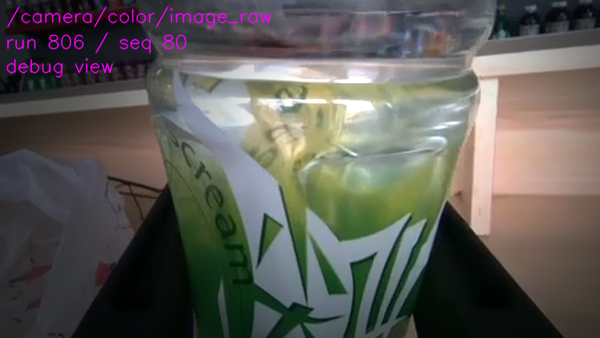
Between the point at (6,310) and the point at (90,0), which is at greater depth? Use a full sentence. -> Comparing the point at (90,0) and the point at (6,310), the more distant object is the point at (90,0).
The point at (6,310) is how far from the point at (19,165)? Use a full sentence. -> The estimated distance from the point at (6,310) to the point at (19,165) is 6.1 inches.
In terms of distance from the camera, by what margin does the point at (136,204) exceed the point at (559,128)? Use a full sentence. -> Subtracting the depth of the point at (559,128) from that of the point at (136,204) gives 5.4 inches.
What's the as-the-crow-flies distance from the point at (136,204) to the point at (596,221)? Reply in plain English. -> Straight-line distance, the point at (136,204) to the point at (596,221): 22.3 inches.
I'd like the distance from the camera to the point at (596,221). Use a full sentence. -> The image puts the point at (596,221) at a depth of 18.1 inches.
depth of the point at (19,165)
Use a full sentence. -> The distance between the lens and the point at (19,165) is 17.8 inches.
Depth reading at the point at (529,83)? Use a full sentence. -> The range from the camera to the point at (529,83) is 19.1 inches.
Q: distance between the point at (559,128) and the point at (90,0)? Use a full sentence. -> distance from the point at (559,128) to the point at (90,0) is roughly 76.6 inches
